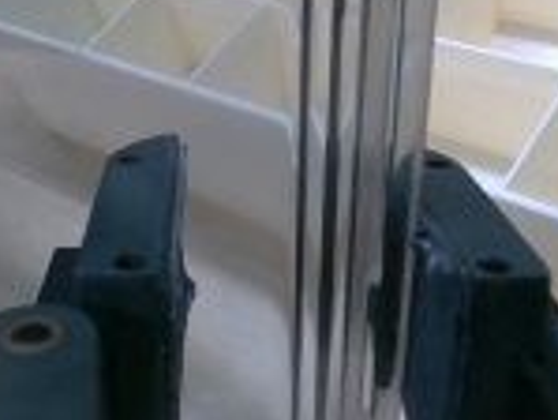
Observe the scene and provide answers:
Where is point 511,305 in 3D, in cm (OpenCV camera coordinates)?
(2.1, 0.9, 7.7)

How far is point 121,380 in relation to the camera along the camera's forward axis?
0.076 metres

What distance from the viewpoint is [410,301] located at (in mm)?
85

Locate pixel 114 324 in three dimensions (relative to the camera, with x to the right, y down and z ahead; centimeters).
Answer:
(-1.5, 1.0, 7.5)

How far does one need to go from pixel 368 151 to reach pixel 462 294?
0.051 feet

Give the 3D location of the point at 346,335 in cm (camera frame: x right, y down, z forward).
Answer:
(0.6, 1.2, 8.2)

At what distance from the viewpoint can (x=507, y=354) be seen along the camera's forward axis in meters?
0.078

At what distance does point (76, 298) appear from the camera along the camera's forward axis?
0.075 metres

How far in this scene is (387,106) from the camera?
76 millimetres

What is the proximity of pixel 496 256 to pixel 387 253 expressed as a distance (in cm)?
1.0

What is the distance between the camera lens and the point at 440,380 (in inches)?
3.20

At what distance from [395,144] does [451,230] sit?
0.039 ft

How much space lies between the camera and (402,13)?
0.242 feet

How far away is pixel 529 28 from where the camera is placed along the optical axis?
31.3 cm

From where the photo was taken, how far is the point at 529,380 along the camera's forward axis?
77mm

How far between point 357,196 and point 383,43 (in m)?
0.015
